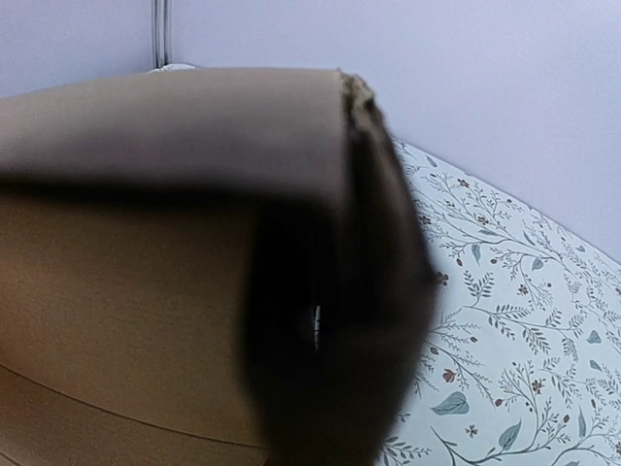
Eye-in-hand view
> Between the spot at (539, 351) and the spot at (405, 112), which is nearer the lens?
the spot at (539, 351)
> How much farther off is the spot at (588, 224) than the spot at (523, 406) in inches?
~6.9 in
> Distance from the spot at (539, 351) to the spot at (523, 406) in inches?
~2.6 in
